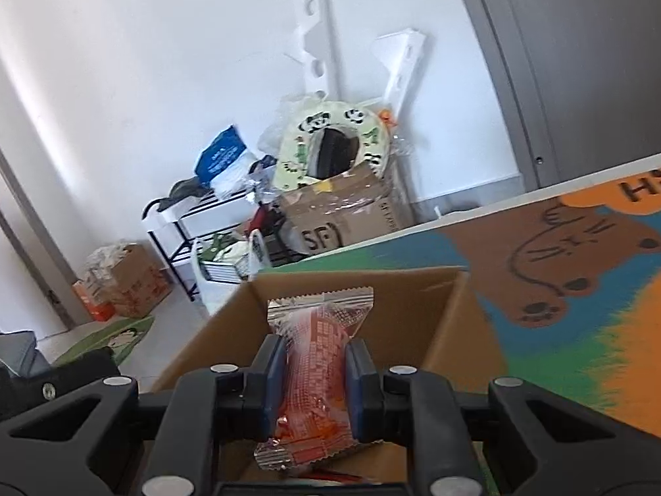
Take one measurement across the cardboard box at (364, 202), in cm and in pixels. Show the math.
True size ≈ 41.1 cm
Endpoints: (297, 230), (401, 188)
Apparent size = sqrt((401 - 297)^2 + (230 - 188)^2) = 112 px
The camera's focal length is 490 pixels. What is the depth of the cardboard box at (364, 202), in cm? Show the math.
Depth = focal length * true size / apparent size = 490 * 41.1 / 112 = 179.8 cm
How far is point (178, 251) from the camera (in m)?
2.357
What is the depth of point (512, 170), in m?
1.827
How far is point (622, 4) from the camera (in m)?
1.389
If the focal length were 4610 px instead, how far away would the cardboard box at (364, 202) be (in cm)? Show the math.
Depth = focal length * true size / apparent size = 4610 * 41.1 / 112 = 1691.7 cm
